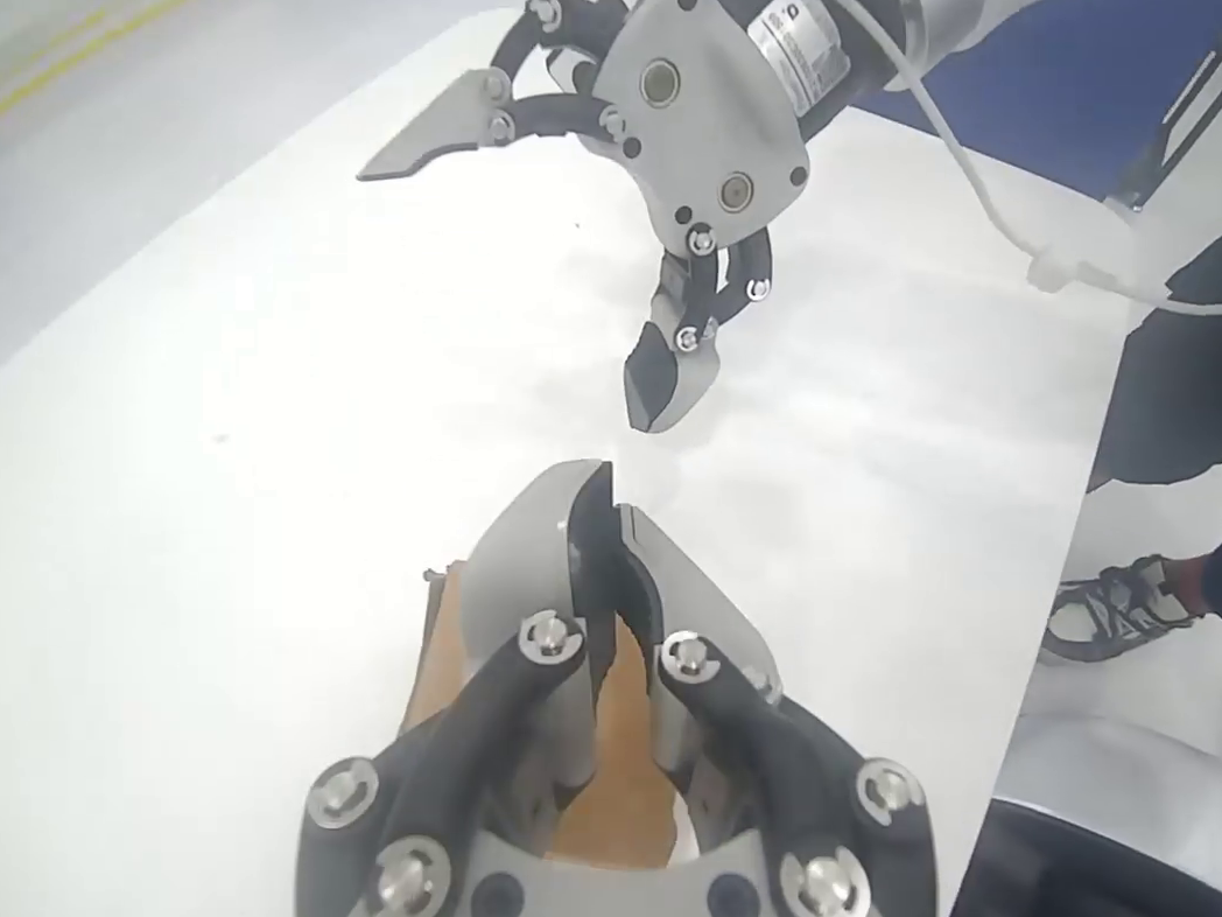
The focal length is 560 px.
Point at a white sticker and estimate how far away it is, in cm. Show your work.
Position in the image: (793, 29)
Edge pixels: (770, 65), (835, 26)
Span in the image = √((835 − 770)² + (65 − 26)²) = 76 px
Real span ≈ 2.1 cm
Distance = focal length × real span / span in the image = 560 × 2.1 / 76 = 15.5 cm
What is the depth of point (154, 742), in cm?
23.8
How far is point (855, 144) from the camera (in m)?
0.40
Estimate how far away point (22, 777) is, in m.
0.23
